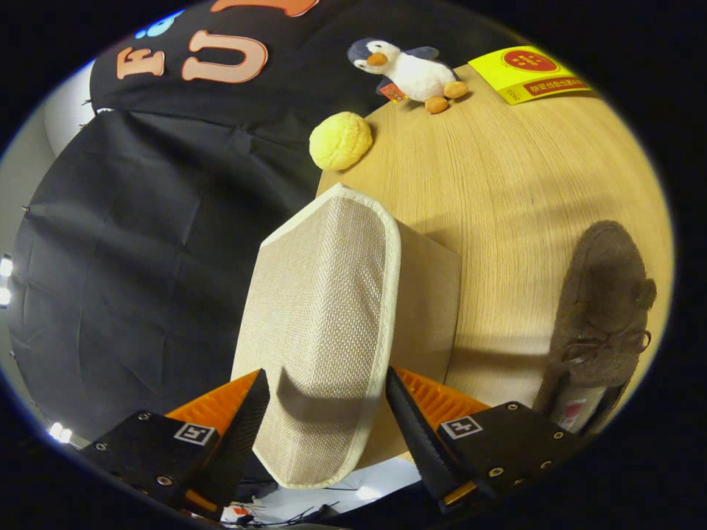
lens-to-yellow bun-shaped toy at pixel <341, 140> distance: 0.452 metres
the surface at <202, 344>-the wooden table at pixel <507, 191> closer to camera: the wooden table at pixel <507, 191>
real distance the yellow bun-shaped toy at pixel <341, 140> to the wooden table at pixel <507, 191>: 0.362 metres
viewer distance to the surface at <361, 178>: 0.503 metres
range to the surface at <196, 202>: 0.773 metres
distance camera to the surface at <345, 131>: 0.441 metres
